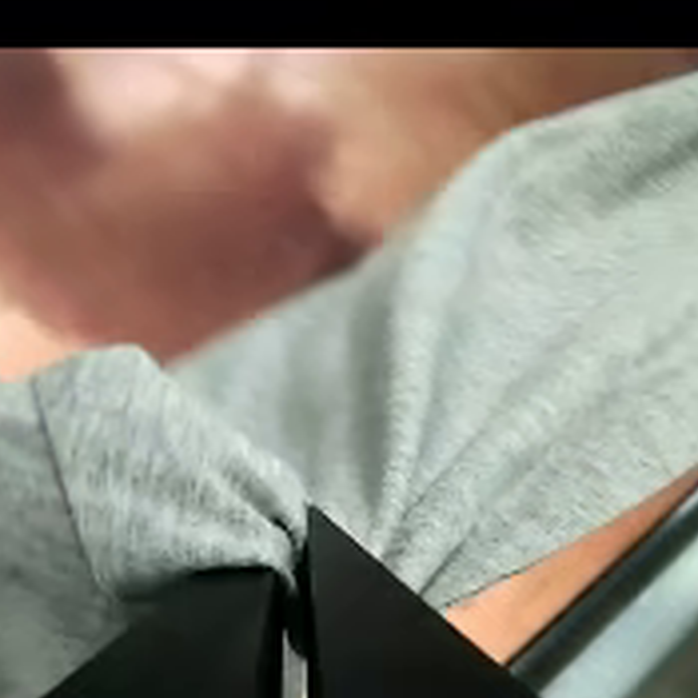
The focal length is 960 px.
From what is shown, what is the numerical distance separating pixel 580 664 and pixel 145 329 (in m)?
0.384

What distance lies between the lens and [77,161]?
0.711 metres

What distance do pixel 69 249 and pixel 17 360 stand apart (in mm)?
95

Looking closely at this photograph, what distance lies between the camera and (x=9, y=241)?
25.94 inches

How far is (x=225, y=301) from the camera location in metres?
0.701

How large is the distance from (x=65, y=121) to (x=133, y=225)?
102mm

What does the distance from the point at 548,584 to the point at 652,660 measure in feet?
0.286

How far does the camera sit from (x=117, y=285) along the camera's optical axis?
0.675 m

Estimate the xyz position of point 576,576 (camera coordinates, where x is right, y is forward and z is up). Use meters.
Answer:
(0.170, 0.720, -0.170)

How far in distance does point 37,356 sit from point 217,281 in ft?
0.475

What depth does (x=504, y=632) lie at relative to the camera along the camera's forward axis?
680mm

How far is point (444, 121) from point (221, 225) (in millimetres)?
247

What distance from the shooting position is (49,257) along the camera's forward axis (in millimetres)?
665

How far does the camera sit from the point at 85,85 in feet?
2.439

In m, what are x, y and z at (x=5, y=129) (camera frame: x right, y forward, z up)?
(-0.253, 0.703, 0.163)

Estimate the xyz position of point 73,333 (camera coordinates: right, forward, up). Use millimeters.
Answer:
(-188, 647, 11)

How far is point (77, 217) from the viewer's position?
0.686 meters

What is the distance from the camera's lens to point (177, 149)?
0.743 meters
